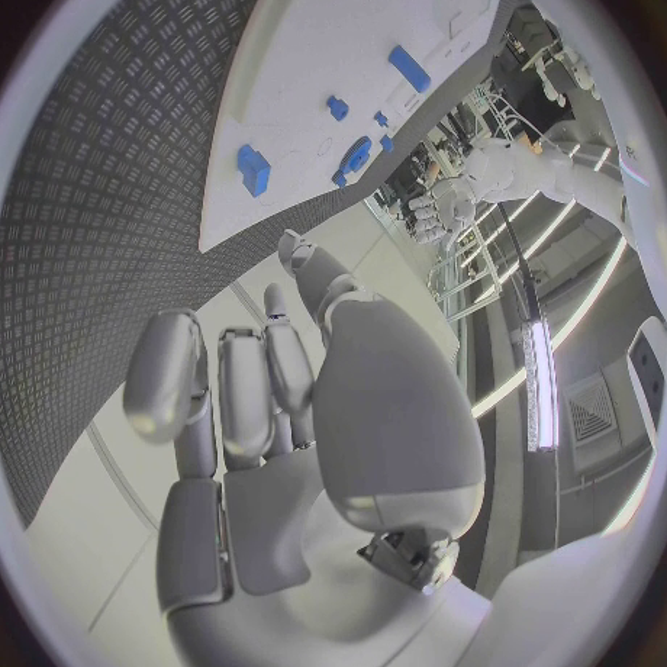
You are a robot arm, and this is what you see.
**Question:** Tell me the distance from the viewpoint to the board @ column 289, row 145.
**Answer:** 14.6 cm

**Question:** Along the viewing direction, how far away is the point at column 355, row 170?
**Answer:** 27.9 cm

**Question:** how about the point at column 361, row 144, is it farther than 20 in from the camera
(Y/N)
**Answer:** N

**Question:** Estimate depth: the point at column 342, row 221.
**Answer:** 136.4 cm

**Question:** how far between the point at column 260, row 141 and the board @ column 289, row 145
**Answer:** 4.0 cm

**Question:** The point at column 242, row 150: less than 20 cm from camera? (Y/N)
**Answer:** Y

